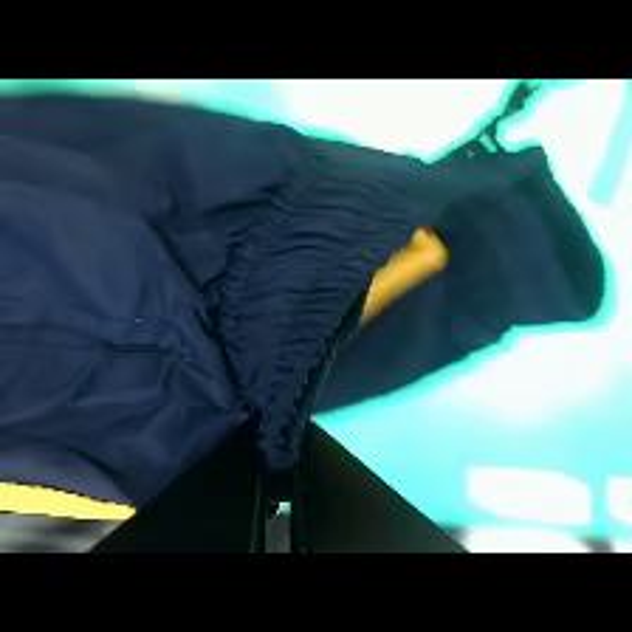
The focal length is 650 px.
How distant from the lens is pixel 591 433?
320mm

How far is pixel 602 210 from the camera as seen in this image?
0.29 meters

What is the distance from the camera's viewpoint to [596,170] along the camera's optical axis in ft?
0.92

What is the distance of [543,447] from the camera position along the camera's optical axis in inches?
13.02

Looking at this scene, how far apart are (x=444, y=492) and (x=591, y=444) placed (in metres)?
0.08

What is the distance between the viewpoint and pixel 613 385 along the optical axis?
30.9 cm

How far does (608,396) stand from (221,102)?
9.47 inches

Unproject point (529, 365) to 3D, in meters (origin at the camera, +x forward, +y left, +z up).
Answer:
(0.319, -0.125, -0.007)

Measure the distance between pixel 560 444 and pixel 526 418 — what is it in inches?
0.82

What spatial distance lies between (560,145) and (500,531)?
0.661ft

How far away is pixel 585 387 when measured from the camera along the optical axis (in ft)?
1.03

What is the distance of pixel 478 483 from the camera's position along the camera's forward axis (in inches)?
13.78

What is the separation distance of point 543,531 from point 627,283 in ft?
0.45

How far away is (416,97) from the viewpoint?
29.7 centimetres

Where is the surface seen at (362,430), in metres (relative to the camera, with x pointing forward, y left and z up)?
(0.362, -0.049, -0.044)

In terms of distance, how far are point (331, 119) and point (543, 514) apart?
9.11 inches

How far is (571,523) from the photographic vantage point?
0.34 m

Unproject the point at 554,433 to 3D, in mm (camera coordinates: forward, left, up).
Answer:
(326, -141, -41)
